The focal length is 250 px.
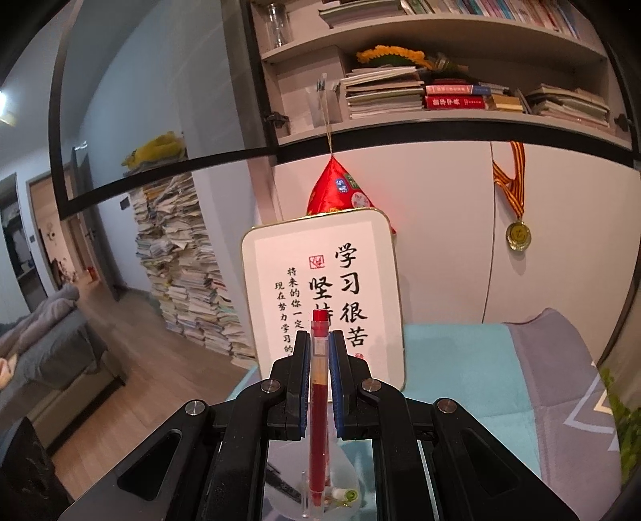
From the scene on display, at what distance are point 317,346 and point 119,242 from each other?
115.82 inches

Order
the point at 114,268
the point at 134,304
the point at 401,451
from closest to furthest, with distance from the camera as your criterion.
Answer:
the point at 401,451 → the point at 134,304 → the point at 114,268

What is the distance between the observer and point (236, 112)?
46.9 centimetres

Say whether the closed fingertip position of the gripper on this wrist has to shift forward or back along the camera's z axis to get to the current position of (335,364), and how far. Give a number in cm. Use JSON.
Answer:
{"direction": "back", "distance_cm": 3.5}

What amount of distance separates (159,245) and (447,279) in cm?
121.7

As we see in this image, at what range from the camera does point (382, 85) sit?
42.6cm

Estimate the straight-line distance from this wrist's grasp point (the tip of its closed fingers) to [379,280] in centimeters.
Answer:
17.0

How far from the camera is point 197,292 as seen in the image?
3.445ft

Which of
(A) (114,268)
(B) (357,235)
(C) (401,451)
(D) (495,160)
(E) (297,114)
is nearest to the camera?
(C) (401,451)

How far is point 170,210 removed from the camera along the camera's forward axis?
2.824 ft

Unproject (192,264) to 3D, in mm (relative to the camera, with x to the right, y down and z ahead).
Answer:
(-545, -39, 968)

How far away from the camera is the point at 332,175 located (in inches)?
18.47

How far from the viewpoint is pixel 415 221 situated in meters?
0.494

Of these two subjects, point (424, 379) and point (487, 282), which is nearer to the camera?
point (424, 379)

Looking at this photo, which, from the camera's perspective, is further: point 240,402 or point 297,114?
point 297,114

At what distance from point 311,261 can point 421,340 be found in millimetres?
223

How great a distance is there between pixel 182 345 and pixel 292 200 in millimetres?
1211

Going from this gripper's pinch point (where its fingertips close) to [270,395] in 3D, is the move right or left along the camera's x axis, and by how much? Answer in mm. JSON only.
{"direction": "left", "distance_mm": 17}

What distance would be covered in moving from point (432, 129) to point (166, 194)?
1006 millimetres

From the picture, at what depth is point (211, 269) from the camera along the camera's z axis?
911 mm

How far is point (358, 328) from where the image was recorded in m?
0.286

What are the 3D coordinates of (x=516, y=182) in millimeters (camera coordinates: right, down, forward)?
(393, -180, 349)

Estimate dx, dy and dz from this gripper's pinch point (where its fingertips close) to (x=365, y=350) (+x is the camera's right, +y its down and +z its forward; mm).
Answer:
(56, 56, 156)

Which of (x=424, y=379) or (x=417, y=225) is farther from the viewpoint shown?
(x=417, y=225)

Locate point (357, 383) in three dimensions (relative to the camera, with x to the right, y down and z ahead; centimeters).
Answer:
(1.4, 3.9, 8.2)

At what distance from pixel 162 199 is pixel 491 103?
1.208 metres

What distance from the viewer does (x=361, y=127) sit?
1.522 ft
